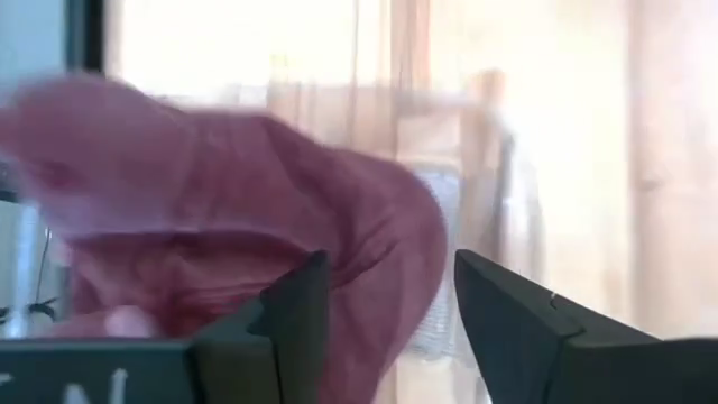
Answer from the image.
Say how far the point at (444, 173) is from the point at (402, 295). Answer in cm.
Just about 11.3 cm.

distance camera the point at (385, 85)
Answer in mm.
233 mm.

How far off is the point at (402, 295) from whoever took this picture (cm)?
I'd estimate 12.9 cm.

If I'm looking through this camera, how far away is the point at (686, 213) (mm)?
Approximately 193 mm.

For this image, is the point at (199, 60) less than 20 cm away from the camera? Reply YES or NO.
NO

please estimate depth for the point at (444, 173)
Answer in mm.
About 223 mm.

